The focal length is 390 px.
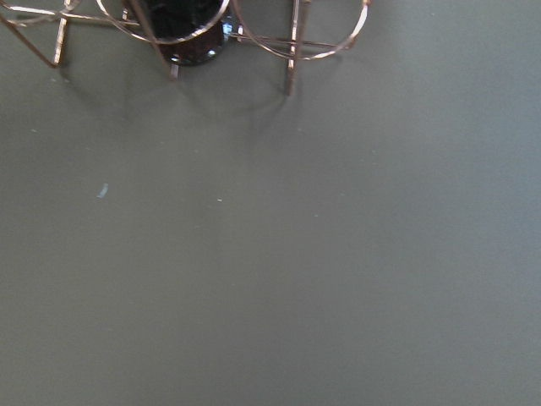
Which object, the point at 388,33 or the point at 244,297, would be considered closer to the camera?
the point at 244,297

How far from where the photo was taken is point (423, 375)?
11.23 inches

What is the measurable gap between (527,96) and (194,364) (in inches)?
13.18

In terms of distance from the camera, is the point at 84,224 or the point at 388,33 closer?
the point at 84,224

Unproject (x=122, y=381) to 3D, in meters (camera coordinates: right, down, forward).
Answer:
(-0.104, 0.124, 0.275)

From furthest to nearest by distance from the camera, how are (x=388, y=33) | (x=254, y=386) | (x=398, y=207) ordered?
(x=388, y=33) → (x=398, y=207) → (x=254, y=386)

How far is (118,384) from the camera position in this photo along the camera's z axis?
0.28 metres

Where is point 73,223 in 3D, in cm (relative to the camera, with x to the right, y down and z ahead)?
(-14.4, 1.3, 28.8)

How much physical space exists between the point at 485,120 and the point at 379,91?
0.09m

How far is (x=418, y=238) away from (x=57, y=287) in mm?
268

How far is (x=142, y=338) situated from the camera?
0.918 feet

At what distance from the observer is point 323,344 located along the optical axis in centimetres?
28.5

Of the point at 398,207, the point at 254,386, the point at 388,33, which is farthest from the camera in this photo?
the point at 388,33

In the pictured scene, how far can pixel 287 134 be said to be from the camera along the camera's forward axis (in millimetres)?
306

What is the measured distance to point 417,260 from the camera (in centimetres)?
29.7

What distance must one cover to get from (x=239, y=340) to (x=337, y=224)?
0.365 ft

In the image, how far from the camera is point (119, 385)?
0.28 meters

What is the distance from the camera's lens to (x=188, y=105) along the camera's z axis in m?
0.30

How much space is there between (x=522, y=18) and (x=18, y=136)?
419 mm

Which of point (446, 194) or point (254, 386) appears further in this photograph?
point (446, 194)

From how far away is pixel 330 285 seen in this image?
0.29 meters

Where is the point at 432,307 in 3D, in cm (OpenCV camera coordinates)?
(12.0, 7.6, 29.2)

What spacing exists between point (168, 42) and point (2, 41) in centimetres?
14.5
